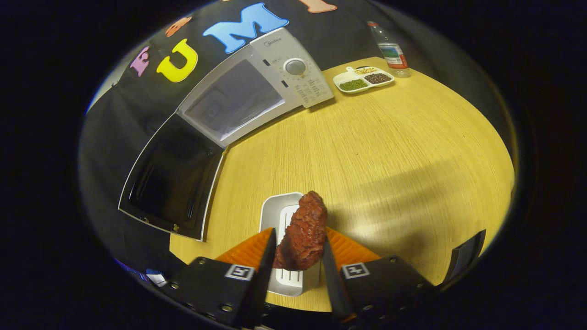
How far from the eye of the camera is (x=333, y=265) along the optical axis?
3.06 inches

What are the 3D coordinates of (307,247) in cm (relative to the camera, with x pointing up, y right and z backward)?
(-7.1, 0.8, -10.7)

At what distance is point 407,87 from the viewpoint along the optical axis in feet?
0.70

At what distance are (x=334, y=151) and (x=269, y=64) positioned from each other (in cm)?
24.9

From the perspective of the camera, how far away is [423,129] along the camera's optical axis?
0.17 meters

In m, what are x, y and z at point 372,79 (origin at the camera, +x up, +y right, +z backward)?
(0.269, 0.189, -0.277)

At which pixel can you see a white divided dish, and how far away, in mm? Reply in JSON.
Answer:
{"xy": [363, 79], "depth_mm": 294}

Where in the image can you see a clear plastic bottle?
(390, 49)

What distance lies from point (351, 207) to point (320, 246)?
0.10 m

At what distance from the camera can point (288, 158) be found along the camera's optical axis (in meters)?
0.30

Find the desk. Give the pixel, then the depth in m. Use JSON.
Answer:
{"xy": [390, 147], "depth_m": 0.194}

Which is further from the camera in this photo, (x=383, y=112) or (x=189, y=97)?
(x=189, y=97)

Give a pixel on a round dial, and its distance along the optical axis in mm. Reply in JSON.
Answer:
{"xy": [295, 66], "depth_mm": 221}

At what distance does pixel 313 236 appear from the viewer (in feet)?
0.37

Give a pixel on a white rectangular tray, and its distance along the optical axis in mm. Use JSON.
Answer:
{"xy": [280, 211], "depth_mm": 226}

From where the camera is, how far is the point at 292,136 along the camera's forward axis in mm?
331

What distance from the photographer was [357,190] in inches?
7.67

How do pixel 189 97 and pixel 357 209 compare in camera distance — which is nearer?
pixel 357 209

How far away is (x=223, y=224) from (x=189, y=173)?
18.8 cm

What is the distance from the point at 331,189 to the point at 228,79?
14.36 inches

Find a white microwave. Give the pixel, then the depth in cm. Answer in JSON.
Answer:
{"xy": [270, 87], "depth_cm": 31.1}

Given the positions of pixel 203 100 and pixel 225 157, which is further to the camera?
pixel 225 157

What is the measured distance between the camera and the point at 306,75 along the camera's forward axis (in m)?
0.24
